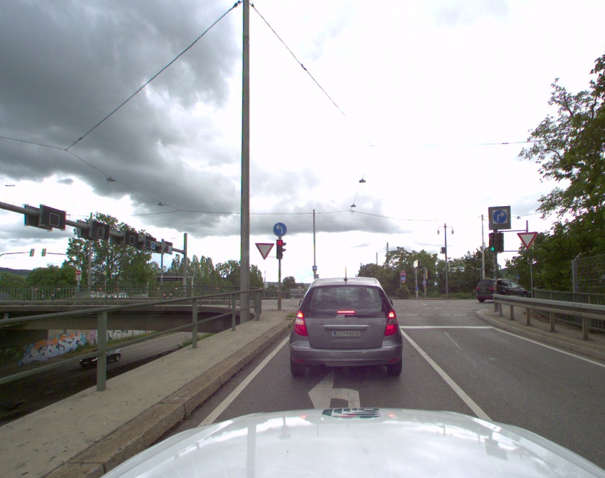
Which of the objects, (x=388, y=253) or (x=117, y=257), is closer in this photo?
(x=388, y=253)

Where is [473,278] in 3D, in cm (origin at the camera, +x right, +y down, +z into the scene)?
(2411, 540, 4596)

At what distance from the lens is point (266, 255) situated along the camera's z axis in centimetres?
1560

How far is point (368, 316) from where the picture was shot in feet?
16.5

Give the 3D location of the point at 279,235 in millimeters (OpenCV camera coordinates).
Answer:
(-924, -108, 15892)

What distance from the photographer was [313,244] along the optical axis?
4692 cm

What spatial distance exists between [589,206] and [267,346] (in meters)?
13.9

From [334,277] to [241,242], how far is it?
22.8 ft

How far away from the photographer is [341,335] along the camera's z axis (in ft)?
16.4

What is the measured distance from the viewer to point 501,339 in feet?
26.1

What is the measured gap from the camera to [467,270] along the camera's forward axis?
48.7 meters

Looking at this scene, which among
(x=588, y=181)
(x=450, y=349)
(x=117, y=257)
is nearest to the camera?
(x=450, y=349)

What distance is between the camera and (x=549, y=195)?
59.1 ft

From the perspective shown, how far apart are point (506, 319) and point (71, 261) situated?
3341 inches

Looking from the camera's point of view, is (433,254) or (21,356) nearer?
(21,356)

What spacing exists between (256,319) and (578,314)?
9172mm

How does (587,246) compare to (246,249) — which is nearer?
(246,249)

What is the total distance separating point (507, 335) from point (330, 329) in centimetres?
623

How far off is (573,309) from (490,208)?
816 centimetres

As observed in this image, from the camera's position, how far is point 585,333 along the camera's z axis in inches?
276

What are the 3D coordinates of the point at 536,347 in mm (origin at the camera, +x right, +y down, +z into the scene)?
(5132, 2323, 6852)

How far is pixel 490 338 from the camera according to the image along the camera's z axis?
8.07 meters

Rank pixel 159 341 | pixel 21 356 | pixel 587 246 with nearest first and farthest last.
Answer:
pixel 587 246, pixel 21 356, pixel 159 341
